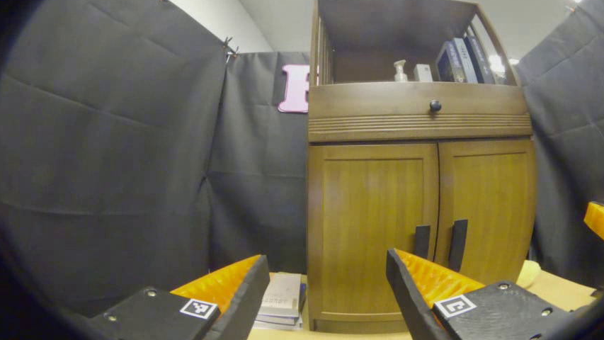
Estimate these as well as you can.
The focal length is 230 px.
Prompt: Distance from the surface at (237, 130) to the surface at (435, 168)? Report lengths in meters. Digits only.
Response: 0.965

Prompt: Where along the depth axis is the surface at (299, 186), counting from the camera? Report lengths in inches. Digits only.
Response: 42.7

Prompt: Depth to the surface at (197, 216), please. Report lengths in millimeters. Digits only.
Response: 966

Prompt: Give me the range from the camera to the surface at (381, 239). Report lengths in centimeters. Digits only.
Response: 48.5

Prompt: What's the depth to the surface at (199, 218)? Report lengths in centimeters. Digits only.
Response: 97.2

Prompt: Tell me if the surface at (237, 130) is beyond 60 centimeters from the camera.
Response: Yes

